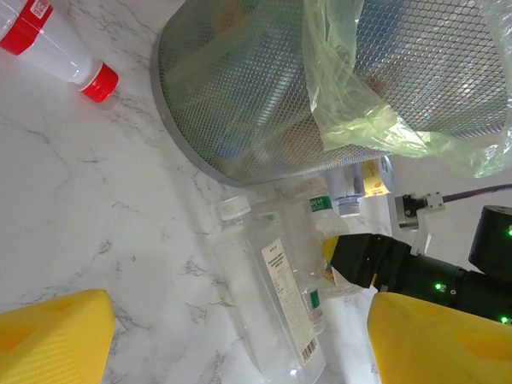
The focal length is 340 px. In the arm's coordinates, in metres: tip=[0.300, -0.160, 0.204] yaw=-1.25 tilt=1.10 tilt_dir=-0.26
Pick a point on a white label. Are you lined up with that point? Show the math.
White label: at (288, 286)
Where the gripper would land, going straight down: (30, 307)
Gap right in the picture ≈ 0.211 m
Gap up in the picture ≈ 0.026 m
Picture right, in the arm's axes = (cos(yaw), sin(yaw)) = (cos(-1.25), sin(-1.25)) = (0.315, -0.949)
Picture up, in the arm's axes = (-sin(yaw), cos(yaw)) = (0.949, 0.315)
Move = gap right · picture right + gap up · picture up = 0.211 · (0.315, -0.949) + 0.026 · (0.949, 0.315) = (0.091, -0.192) m
Target = tip + move = (0.300, -0.160) + (0.091, -0.192) = (0.391, -0.352) m
Length of the move = √(0.091² + (-0.192)²) = 0.212 m
Lined up (within 0.02 m)? 0.212 ≥ 0.02, so no
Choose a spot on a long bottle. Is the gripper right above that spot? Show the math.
Long bottle: at (277, 308)
Where the gripper would land, going straight down: (30, 307)
Gap right in the picture ≈ 0.198 m
Gap up in the picture ≈ 0.005 m
Picture right, in the arm's axes = (cos(yaw), sin(yaw)) = (cos(-1.25), sin(-1.25)) = (0.315, -0.949)
Picture up, in the arm's axes = (-sin(yaw), cos(yaw)) = (0.949, 0.315)
Move = gap right · picture right + gap up · picture up = 0.198 · (0.315, -0.949) + 0.005 · (0.949, 0.315) = (0.067, -0.186) m
Target = tip + move = (0.300, -0.160) + (0.067, -0.186) = (0.367, -0.346) m
Length of the move = √(0.067² + (-0.186)²) = 0.198 m
Lined up (within 0.02 m)? 0.198 ≥ 0.02, so no
